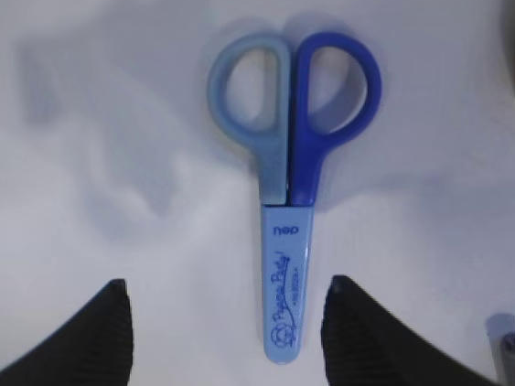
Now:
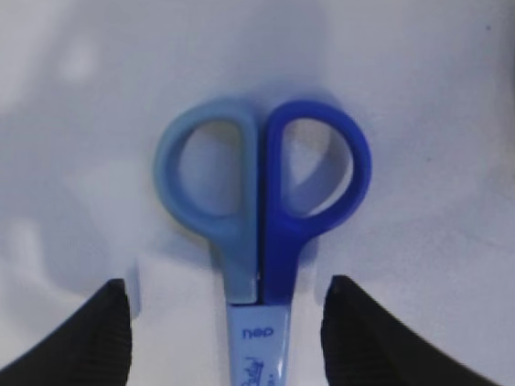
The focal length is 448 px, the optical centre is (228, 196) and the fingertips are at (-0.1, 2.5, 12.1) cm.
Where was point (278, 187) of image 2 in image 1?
[306, 106]
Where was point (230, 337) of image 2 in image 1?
[263, 233]
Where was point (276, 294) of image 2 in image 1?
[302, 198]
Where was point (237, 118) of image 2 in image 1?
[275, 46]
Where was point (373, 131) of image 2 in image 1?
[385, 62]
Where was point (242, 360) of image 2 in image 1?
[272, 254]
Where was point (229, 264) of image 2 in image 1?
[264, 170]
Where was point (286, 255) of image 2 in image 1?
[311, 165]
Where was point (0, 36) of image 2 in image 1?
out of view
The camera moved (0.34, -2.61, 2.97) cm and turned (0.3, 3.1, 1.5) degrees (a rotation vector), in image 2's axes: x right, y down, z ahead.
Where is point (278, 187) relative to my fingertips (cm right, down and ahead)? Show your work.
Match in image 1: (306, 106)
Lens distortion: small
Corrected for the turn = (306, 106) rotated by (-0.3, -3.1, -1.5) degrees = (279, 107)
Shift in y = 107 - 187 = -80 px
Pixels from centre = 107 - 196 = -89 px
Depth = (focal length * move down - pixels from centre * move ahead) / shift = (448 * (-2.61) - (-89) * 2.97) / (-80) = (-1169.28 - (-264.33)) / (-80) = -904.95 / (-80) = 11.3 cm
Right of the camera = (x - centre x) * depth / focal length = (278 - 228) * 11.3 / 448 = 1.3 cm
Down from the camera = (y - centre y) * depth / focal length = (187 - 196) * 11.3 / 448 = -0.2 cm
From the fingertips = (right, down, depth) - fingertips = (1.3, -0.2, 11.3) - (-0.1, 2.5, 12.1) = (1.4, -2.7, -0.8) cm
Between the fingers? no
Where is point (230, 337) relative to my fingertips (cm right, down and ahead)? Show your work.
Match in image 1: (263, 233)
Lens distortion: small
Corrected for the turn = (263, 233) rotated by (-0.3, -3.1, -1.5) degrees = (240, 235)
Shift in y = 235 - 337 = -102 px
Pixels from centre = 235 - 196 = 39 px
Depth = (focal length * move down - pixels from centre * move ahead) / shift = (448 * (-2.61) - 39 * 2.97) / (-102) = (-1169.28 - 115.83) / (-102) = -1285.11 / (-102) = 12.6 cm
Right of the camera = (x - centre x) * depth / focal length = (230 - 228) * 12.6 / 448 = 0.1 cm
Down from the camera = (y - centre y) * depth / focal length = (337 - 196) * 12.6 / 448 = 4.0 cm
From the fingertips = (right, down, depth) - fingertips = (0.1, 4.0, 12.6) - (-0.1, 2.5, 12.1) = (0.2, 1.5, 0.5) cm
Between the fingers? maybe
